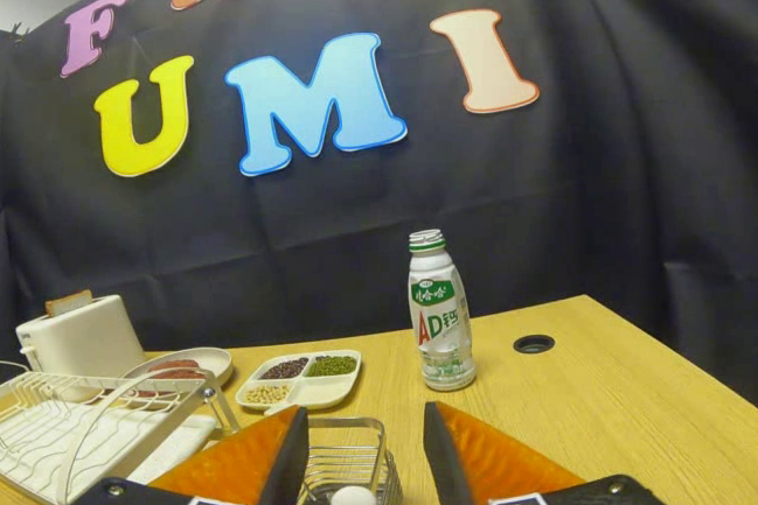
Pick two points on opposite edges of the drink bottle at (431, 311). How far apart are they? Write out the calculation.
True size ≈ 5.9 cm
Opposite edges: (411, 314), (468, 306)
Size in pixels = √((468 − 411)² + (314 − 306)²) = 58 px
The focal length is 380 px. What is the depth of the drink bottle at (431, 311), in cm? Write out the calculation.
Distance = focal length × true size / size in pixels = 380 × 5.9 / 58 = 38.7 cm
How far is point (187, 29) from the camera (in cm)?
67.5
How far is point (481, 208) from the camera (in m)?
0.69
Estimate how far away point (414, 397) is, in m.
0.39
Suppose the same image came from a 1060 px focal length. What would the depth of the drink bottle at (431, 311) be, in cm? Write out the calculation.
Distance = focal length × true size / size in pixels = 1060 × 5.9 / 58 = 107.8 cm
